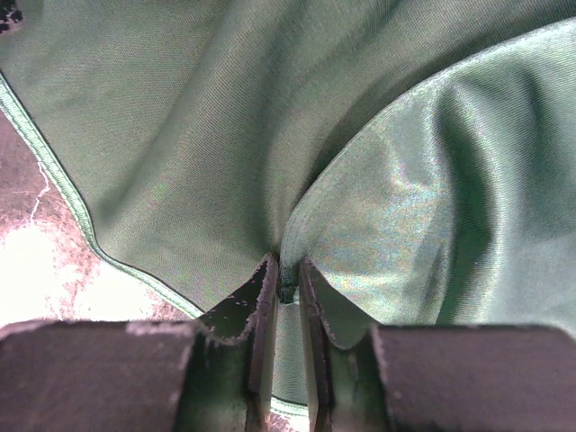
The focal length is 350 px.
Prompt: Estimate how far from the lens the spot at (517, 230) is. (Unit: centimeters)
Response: Roughly 13.7 cm.

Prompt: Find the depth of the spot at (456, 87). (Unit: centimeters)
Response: Roughly 11.8 cm.

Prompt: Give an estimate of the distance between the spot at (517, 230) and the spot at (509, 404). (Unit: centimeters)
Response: Roughly 12.9 cm.

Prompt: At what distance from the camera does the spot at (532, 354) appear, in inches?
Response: Roughly 1.3 in.

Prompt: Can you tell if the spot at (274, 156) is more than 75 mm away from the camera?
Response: Yes.

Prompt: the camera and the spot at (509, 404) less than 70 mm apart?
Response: Yes.

